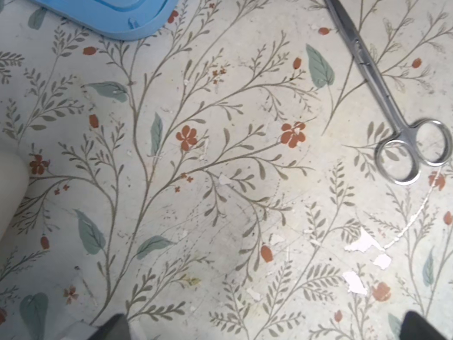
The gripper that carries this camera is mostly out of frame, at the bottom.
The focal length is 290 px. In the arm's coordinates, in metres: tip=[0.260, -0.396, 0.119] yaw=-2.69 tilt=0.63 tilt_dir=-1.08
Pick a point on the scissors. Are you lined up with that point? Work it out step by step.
Scissors: at (403, 138)
Where the gripper would land, going straight down: (264, 271)
Offset right in the image ≈ 0.099 m
Offset up in the image ≈ 0.084 m
Image right, in the arm's axes = (cos(yaw), sin(yaw)) = (cos(-2.69), sin(-2.69)) = (-0.900, -0.436)
Image up, in the arm's axes = (-sin(yaw), cos(yaw)) = (0.436, -0.900)
Move = offset right × image right + offset up × image up = 0.099 × (-0.900, -0.436) + 0.084 × (0.436, -0.900) = (-0.052, -0.119) m
Target = tip + move = (0.260, -0.396) + (-0.052, -0.119) = (0.208, -0.515) m
Distance to move = √((-0.052)² + (-0.119)²) = 0.130 m
Lined up (within 0.02 m)? 0.130 ≥ 0.02, so no
